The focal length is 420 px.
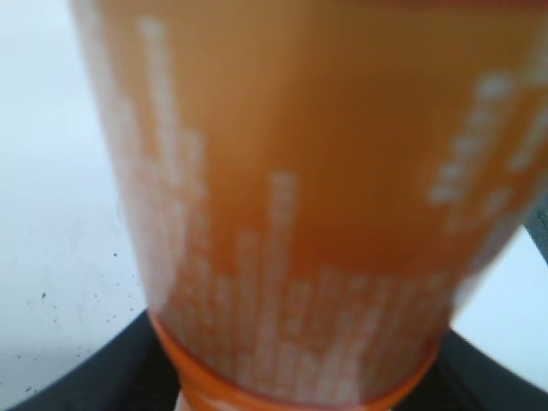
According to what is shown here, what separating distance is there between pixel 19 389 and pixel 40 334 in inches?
0.78

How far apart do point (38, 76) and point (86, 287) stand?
174 mm

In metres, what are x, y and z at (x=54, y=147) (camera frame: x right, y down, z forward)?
(-0.120, -0.024, 0.231)

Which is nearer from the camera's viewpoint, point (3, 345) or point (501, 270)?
point (3, 345)

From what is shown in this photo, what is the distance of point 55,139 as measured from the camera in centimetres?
23.6

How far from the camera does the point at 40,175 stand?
21.6 centimetres

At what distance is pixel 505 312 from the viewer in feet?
0.71

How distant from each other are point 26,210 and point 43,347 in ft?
0.24

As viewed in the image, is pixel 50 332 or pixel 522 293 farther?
pixel 522 293

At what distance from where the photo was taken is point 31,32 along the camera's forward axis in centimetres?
32.0

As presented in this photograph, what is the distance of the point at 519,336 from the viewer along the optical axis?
20.8cm

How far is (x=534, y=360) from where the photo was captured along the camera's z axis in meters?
0.20

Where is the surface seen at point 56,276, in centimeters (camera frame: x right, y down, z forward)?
(-9.1, 3.6, 17.7)

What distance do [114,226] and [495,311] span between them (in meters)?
0.19

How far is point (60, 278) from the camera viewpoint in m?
0.18

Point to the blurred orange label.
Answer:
(300, 197)

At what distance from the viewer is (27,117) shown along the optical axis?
248 millimetres
